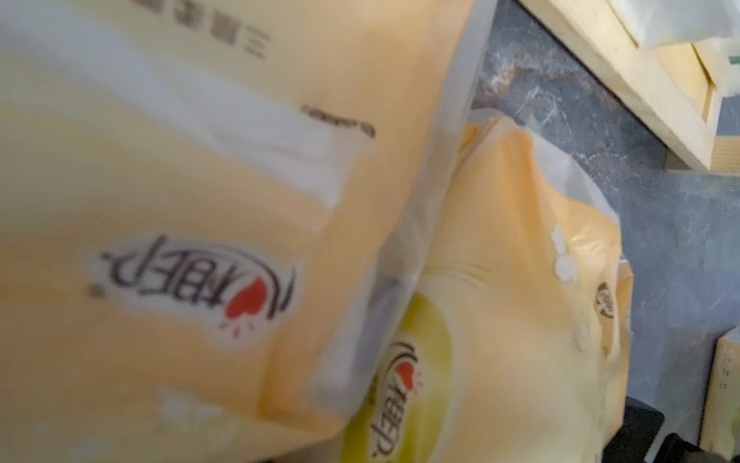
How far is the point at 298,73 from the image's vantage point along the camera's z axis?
0.075 meters

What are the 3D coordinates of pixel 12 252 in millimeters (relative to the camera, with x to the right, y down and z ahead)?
(-39, 2, 60)

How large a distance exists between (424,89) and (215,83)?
3.4cm

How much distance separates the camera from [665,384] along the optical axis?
275 mm

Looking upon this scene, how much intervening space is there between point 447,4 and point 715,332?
421 millimetres

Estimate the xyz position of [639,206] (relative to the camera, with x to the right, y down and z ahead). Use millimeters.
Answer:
(149, -13, 213)

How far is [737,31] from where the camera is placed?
0.113 metres

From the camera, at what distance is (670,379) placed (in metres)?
0.281

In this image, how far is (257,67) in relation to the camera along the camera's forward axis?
7.3 centimetres

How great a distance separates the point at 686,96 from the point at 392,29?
17.7 centimetres

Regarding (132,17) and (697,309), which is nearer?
(132,17)

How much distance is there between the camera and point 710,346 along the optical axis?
13.19 inches

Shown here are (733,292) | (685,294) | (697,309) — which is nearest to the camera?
(685,294)

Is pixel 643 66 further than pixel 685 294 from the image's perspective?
No

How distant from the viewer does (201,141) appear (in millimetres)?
68

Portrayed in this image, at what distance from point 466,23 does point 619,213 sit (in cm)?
16.5

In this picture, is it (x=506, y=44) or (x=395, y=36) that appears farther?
(x=506, y=44)

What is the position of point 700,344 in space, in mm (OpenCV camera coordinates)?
(281, 91, 316)

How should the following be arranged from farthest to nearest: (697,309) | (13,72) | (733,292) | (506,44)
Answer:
1. (733,292)
2. (697,309)
3. (506,44)
4. (13,72)

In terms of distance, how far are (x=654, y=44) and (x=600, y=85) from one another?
40 millimetres

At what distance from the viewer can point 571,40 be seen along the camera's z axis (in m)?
0.130

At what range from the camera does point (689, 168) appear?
0.221 meters
